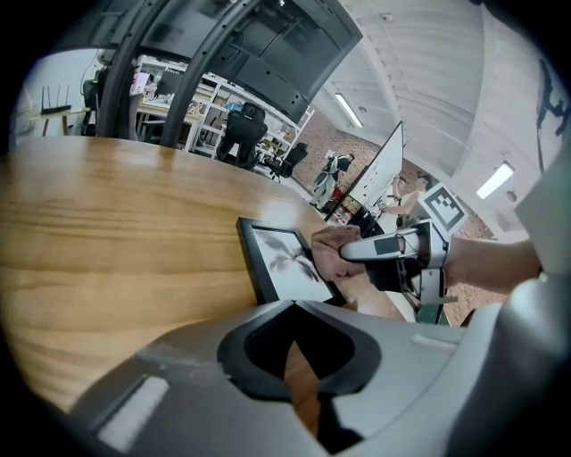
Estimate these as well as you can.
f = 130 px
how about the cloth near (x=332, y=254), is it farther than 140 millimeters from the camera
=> yes
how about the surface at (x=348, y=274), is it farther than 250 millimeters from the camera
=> no
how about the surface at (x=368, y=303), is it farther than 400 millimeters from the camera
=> no
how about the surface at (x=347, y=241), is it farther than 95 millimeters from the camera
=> yes
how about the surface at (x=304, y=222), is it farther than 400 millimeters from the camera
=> no
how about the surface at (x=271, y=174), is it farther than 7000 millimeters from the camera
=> no
